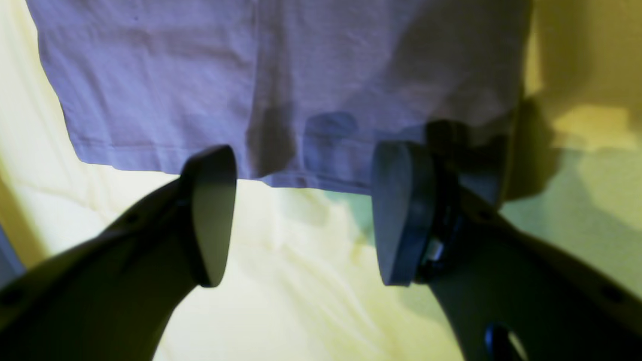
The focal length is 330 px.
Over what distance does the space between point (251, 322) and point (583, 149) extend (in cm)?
22.9

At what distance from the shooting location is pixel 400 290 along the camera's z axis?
17.0cm

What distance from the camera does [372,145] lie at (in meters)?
0.138

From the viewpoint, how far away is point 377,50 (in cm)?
12.2

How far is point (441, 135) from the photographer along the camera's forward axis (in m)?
0.122

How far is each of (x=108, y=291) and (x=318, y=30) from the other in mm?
112

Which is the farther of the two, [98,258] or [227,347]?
[227,347]

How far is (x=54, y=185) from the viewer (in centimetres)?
29.5

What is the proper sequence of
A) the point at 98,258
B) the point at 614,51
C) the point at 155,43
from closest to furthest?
the point at 98,258 → the point at 614,51 → the point at 155,43

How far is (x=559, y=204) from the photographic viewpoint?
12.2cm

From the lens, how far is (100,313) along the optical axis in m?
0.062

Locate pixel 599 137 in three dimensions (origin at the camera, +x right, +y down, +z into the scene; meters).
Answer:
(0.091, -0.014, 0.108)

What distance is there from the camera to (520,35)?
102 millimetres

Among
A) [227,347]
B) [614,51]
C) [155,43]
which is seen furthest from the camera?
[227,347]

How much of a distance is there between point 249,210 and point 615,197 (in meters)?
0.167

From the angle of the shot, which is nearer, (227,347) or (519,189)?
(519,189)

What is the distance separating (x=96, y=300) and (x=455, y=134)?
0.116m

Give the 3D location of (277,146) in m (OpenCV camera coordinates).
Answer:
(-0.021, -0.016, 0.157)

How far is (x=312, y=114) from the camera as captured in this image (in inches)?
5.70

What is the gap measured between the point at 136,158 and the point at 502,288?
232mm

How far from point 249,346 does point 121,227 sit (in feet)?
0.747

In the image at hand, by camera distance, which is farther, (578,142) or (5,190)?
(5,190)

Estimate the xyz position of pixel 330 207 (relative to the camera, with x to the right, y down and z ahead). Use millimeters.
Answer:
(5, 14, 168)
